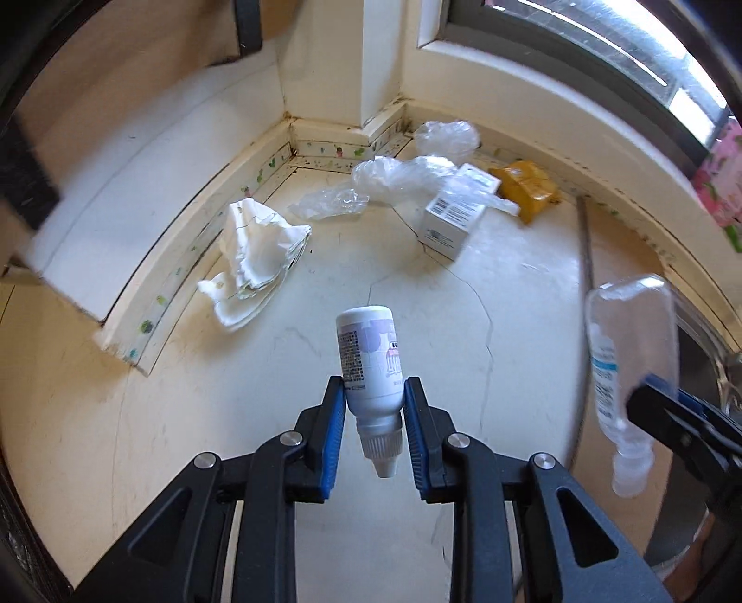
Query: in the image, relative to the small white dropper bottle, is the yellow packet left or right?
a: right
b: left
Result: a
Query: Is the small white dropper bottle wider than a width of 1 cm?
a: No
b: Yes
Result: b
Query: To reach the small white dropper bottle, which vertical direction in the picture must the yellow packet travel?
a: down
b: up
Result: a
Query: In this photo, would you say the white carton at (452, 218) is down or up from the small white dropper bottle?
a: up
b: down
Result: a
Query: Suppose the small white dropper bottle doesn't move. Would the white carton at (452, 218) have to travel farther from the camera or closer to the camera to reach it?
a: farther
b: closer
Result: b
